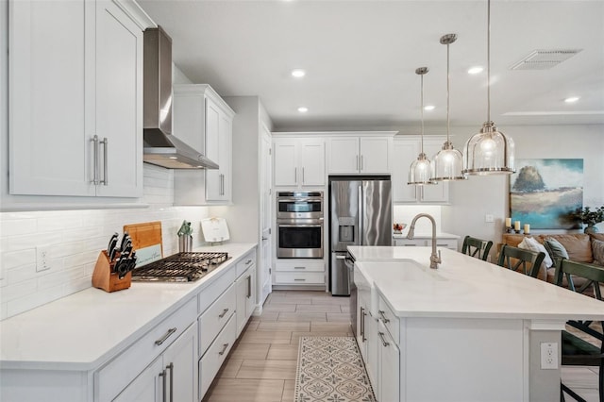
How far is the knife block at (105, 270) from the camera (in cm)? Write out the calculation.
Edges: (105, 250), (105, 291)
Physical span ~ 23.0 cm
Apparent span = 291 - 250 = 41 px
Focal length ~ 310 px
Depth = focal length * physical span / apparent span = 310 * 23.0 / 41 = 173.9 cm
